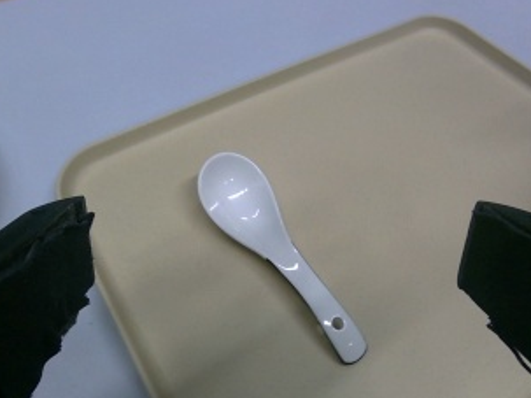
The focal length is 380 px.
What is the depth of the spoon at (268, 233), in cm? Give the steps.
Real size ≈ 13.5 cm
Opposite edges: (206, 160), (365, 345)
Apparent size = √((365 − 206)² + (345 − 160)²) = 244 px
Distance from the camera = focal length × real size / apparent size = 380 × 13.5 / 244 = 21.0 cm
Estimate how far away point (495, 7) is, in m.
0.396
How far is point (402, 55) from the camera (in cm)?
33.8
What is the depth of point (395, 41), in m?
0.347
